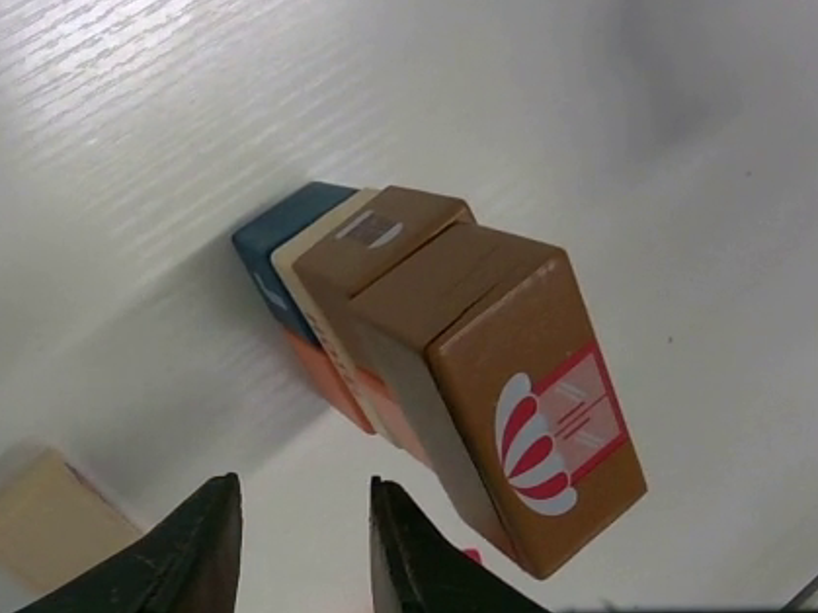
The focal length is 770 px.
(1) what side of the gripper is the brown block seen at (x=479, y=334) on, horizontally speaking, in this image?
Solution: right
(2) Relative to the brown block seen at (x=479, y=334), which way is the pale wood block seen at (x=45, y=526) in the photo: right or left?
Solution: left
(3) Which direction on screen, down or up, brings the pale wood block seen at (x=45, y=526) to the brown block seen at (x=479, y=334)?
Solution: up
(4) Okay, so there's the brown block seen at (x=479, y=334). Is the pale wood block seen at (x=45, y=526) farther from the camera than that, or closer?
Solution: farther
